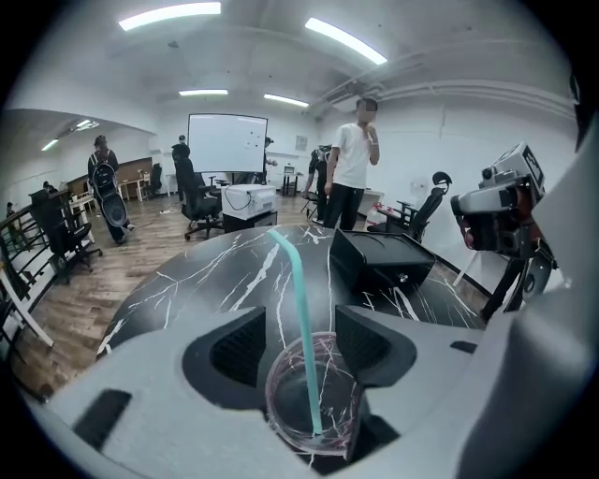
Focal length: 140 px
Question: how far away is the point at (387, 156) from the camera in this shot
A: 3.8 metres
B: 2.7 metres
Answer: B: 2.7 metres

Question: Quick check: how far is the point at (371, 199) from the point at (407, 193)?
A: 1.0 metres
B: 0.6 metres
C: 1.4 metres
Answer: A: 1.0 metres

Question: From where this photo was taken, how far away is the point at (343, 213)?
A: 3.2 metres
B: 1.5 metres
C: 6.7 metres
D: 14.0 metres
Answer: B: 1.5 metres

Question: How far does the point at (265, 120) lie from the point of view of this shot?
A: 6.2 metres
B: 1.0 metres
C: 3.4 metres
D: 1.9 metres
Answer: D: 1.9 metres

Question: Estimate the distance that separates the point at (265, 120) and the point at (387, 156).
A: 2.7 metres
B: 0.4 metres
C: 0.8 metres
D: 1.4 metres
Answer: A: 2.7 metres

